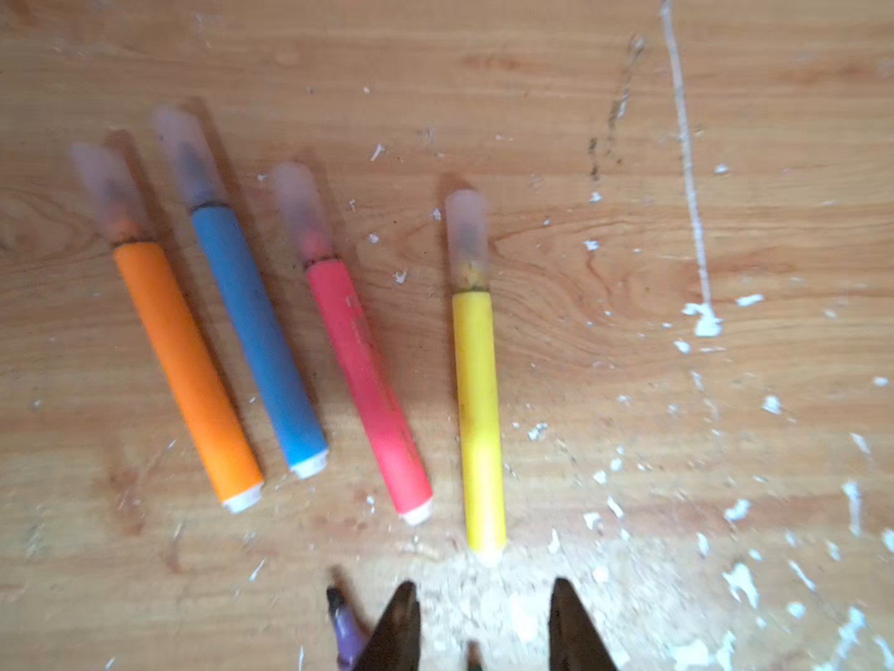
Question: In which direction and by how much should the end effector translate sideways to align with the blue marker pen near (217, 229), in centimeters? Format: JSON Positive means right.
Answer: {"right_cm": -9.2}

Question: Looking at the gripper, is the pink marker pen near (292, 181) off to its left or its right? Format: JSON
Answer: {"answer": "left"}

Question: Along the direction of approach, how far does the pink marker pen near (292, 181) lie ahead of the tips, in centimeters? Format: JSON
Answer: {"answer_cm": 10.7}

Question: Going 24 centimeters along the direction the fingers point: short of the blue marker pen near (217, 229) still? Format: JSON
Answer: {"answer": false}

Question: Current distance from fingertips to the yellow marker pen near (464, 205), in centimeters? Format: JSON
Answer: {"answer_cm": 12.6}

